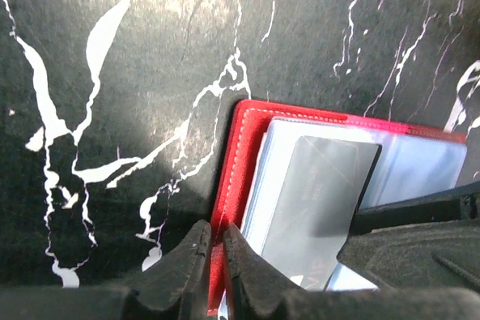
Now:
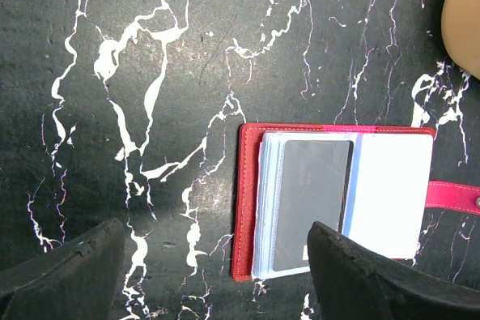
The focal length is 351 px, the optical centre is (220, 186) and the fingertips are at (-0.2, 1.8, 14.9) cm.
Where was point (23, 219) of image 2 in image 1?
out of view
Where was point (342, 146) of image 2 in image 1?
[368, 151]
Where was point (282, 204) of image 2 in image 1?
[275, 225]
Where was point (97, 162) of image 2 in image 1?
out of view
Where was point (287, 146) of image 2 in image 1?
[299, 144]
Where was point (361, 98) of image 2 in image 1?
[403, 84]
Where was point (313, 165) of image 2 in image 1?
[327, 174]
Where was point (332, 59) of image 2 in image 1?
[383, 21]
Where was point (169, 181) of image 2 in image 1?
[121, 186]
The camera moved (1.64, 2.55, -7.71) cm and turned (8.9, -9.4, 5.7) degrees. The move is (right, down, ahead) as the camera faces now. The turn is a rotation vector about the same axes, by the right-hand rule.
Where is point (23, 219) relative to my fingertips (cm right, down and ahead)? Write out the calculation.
In image 1: out of view, so can't triangulate
Depth ≈ 18.3 cm
Right of the camera ≈ -10.4 cm
Down from the camera ≈ 1.8 cm
Offset = (right, down, depth) - fingertips = (-10.4, 1.8, 18.3) - (-0.2, 1.8, 14.9) = (-10.2, 0.0, 3.4) cm
Would closing now pinch that exact spot? no
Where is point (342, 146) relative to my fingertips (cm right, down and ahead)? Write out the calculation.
In image 1: (368, 151)
Lens distortion: small
Without the rotation = (368, 151) rotated by (-8.9, 9.4, -5.7) degrees = (438, 186)
Parallax in x = 438 - 342 = 96 px
Pixels from centre = 438 - 220 = 218 px
Depth = (focal length · move right - pixels from centre · move ahead) / parallax = (351 · 1.64 - 218 · (-7.71)) / 96 = (575.64 - (-1680.78)) / 96 = 2256.42 / 96 = 23.5 cm
Right of the camera = (x - centre x) · depth / focal length = (342 - 220) · 23.5 / 351 = 8.2 cm
Down from the camera = (y - centre y) · depth / focal length = (146 - 186) · 23.5 / 351 = -2.7 cm
Offset = (right, down, depth) - fingertips = (8.2, -2.7, 23.5) - (-0.2, 1.8, 14.9) = (8.4, -4.5, 8.6) cm
Would closing now pinch that exact spot? no
